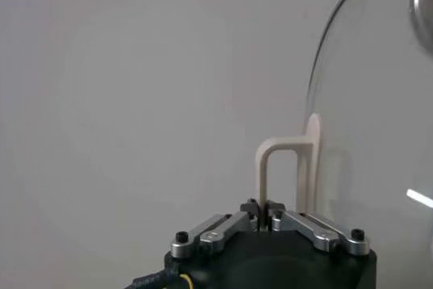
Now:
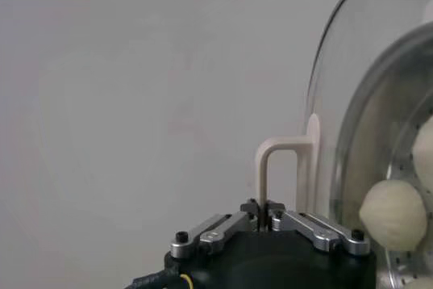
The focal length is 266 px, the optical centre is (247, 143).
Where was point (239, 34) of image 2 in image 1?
out of view
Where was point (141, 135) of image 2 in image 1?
out of view
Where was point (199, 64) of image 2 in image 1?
out of view
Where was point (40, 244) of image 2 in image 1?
[101, 84]
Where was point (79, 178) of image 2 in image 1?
[131, 13]
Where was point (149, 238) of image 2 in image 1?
[202, 73]
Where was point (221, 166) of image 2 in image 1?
out of view
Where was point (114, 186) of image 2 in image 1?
[166, 18]
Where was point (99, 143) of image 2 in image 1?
out of view
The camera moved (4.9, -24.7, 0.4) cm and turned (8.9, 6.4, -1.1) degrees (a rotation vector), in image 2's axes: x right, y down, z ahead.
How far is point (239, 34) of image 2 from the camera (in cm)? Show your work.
In image 1: out of view, so can't triangulate
Depth by eye ≈ 48.7 cm
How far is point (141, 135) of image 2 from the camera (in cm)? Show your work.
In image 1: out of view, so can't triangulate
Depth by eye ≈ 50.6 cm
